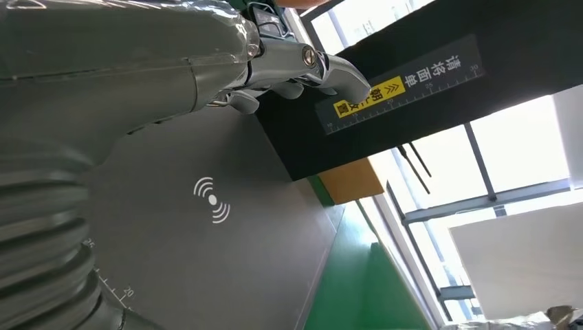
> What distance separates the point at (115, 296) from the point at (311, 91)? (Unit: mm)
319
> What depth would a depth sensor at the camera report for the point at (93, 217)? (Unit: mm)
227
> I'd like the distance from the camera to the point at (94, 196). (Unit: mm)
232
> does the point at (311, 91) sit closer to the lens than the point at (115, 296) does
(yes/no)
No.
